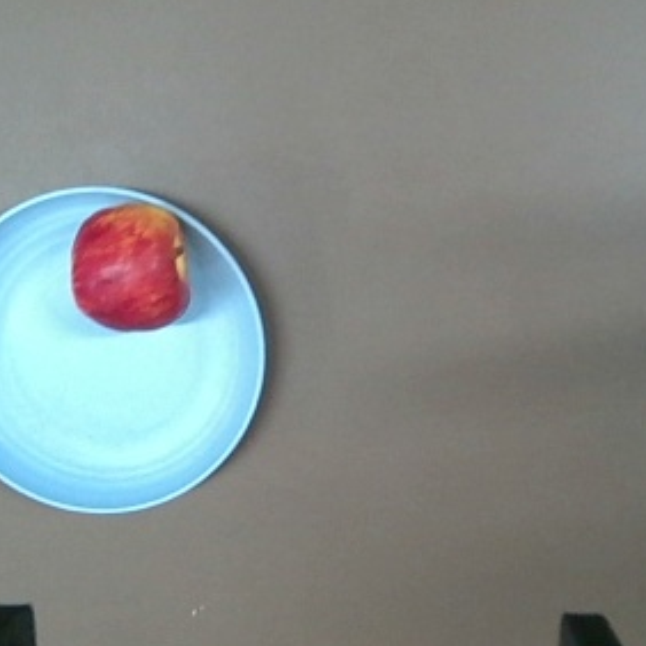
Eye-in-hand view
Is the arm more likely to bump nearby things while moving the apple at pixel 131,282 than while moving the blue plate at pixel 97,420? No.
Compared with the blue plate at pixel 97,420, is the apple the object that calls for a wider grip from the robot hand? No.
